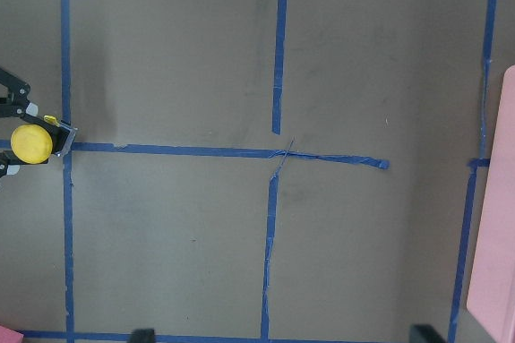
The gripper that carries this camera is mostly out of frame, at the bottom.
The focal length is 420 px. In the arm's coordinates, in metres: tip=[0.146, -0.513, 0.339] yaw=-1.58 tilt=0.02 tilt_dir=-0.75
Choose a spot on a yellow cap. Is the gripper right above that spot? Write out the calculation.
Yellow cap: at (30, 141)
Spot straight below the gripper: (257, 211)
Gap right in the image ~ -0.204 m
Gap up in the image ~ 0.084 m
Image right, in the arm's axes = (cos(yaw), sin(yaw)) = (cos(-1.58), sin(-1.58)) = (-0.009, -1.000)
Image up, in the arm's axes = (-sin(yaw), cos(yaw)) = (1.000, -0.009)
Move = gap right * image right + gap up * image up = -0.204 * (-0.009, -1.000) + 0.084 * (1.000, -0.009) = (0.086, 0.203) m
New position = tip + move = (0.146, -0.513) + (0.086, 0.203) = (0.232, -0.310) m
Distance to move = sqrt(0.086**2 + 0.203**2) = 0.220 m
Lined up (within 0.02 m)? 0.220 >= 0.02, so no
